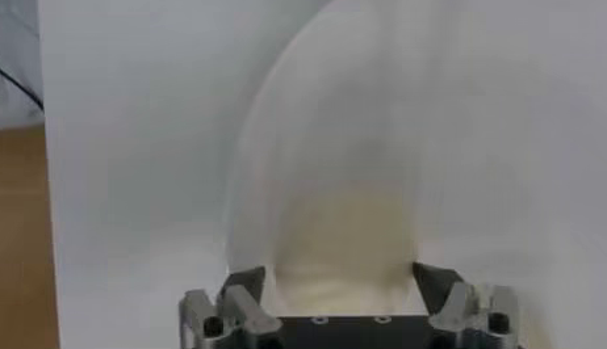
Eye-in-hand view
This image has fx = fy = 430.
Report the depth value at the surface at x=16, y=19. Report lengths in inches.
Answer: roughly 28.9 inches
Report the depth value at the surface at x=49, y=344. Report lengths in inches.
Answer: roughly 42.1 inches
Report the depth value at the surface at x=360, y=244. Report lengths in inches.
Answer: roughly 9.8 inches
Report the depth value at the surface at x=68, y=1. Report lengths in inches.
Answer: roughly 9.4 inches
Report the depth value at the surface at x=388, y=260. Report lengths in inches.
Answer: roughly 9.9 inches
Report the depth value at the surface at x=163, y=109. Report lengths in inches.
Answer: roughly 9.7 inches
